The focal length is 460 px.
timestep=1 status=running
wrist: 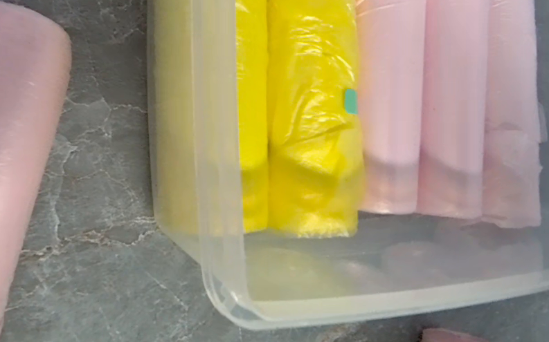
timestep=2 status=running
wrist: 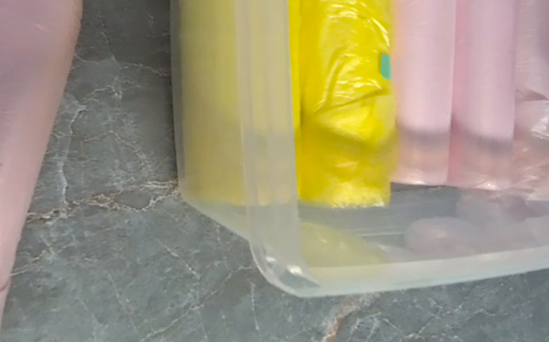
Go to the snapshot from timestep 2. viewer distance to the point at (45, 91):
141 mm
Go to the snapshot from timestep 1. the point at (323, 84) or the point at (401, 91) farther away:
the point at (401, 91)
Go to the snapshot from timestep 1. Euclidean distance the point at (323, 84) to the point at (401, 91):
54 mm
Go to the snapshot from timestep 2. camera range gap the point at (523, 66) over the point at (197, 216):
47 mm
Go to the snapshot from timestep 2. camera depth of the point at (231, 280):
237 mm
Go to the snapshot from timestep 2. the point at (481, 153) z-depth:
259 mm
